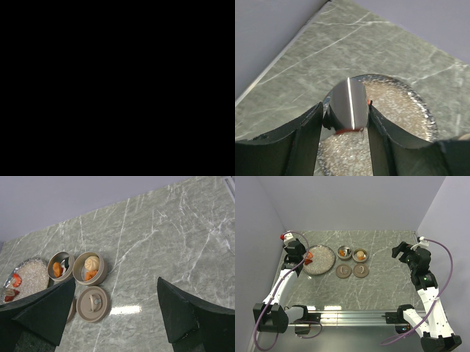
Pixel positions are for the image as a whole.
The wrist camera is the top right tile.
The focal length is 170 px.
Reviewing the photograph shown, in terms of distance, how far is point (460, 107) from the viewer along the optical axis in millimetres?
430

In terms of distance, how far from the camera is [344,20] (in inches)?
18.85

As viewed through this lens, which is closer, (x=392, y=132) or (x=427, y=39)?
(x=392, y=132)

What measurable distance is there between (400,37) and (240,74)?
16.56 inches

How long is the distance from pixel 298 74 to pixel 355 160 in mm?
232

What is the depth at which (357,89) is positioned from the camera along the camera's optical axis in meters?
0.133

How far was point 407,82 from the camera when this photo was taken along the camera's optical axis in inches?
17.04

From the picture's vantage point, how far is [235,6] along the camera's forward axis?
27.0 centimetres

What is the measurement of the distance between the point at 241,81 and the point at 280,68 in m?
0.086

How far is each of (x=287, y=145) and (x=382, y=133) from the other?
4.5 cm

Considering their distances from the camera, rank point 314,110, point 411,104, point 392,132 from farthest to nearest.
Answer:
point 411,104, point 314,110, point 392,132

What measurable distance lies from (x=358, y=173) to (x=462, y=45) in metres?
0.433

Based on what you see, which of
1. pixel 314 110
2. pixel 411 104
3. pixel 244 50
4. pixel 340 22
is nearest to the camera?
pixel 314 110

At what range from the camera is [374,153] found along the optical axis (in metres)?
0.102

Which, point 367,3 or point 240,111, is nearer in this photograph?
point 240,111

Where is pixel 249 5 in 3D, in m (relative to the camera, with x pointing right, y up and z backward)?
(-0.184, 0.149, -0.292)

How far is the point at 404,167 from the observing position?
0.177 feet

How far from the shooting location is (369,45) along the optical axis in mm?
459

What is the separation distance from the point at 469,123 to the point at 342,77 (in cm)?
34.2

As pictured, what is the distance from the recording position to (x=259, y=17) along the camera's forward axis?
0.326 m

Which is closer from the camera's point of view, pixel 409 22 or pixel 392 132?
pixel 392 132

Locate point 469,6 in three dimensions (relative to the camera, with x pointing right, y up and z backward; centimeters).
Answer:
(27.0, 18.8, -38.0)

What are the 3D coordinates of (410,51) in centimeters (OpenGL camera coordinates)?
(16.4, 10.5, -47.3)
